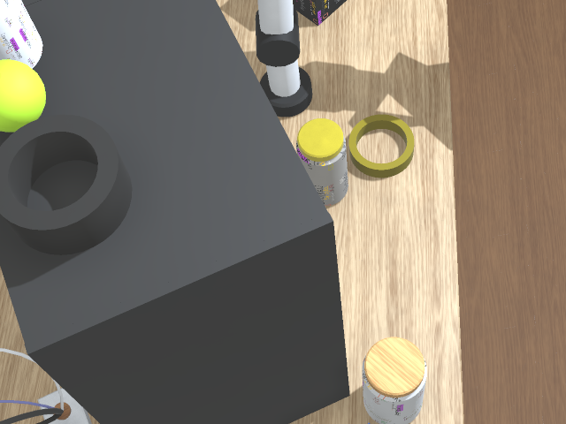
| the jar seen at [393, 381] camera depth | 108.4 centimetres |
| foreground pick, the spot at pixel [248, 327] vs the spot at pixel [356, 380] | the spot at pixel [248, 327] |
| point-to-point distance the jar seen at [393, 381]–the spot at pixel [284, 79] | 51.1 centimetres |
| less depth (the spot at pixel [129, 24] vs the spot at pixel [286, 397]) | the spot at pixel [129, 24] |
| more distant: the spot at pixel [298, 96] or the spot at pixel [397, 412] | the spot at pixel [298, 96] |
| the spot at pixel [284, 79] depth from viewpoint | 138.0 centimetres |
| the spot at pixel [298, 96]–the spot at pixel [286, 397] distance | 50.1 centimetres |
